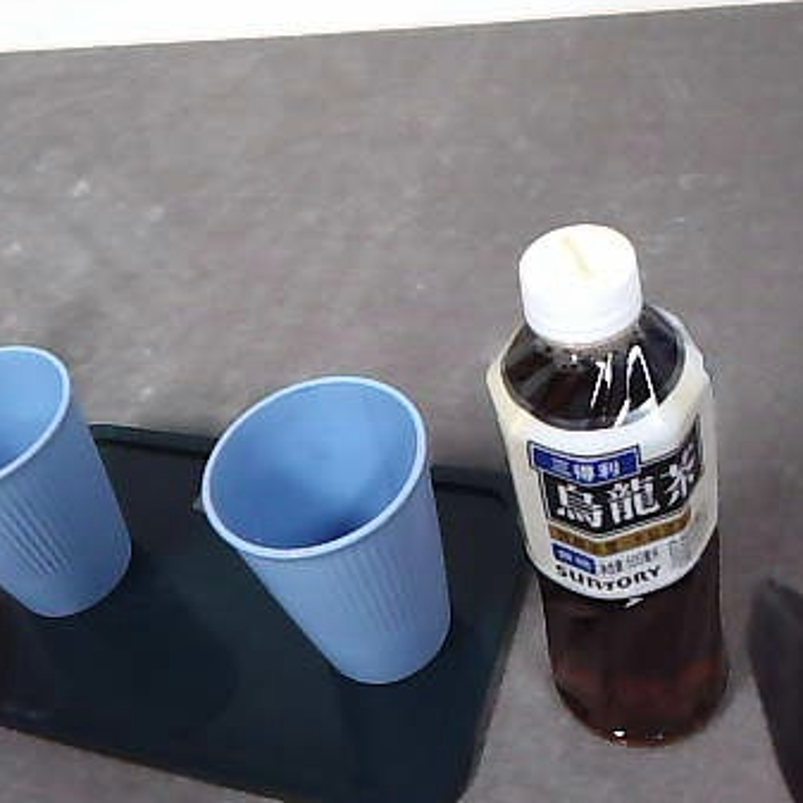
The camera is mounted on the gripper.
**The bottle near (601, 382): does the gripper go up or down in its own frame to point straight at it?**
Move the gripper down.

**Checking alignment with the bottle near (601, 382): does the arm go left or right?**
Right, as far as I can tell.

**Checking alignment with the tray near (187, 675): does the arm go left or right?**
Left, as far as I can tell.

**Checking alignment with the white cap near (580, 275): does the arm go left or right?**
Right, as far as I can tell.

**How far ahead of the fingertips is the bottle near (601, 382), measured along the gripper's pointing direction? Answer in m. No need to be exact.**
Approximately 0.16m.

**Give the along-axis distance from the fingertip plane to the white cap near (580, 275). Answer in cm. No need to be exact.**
16cm.

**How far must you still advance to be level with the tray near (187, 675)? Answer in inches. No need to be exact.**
11in.

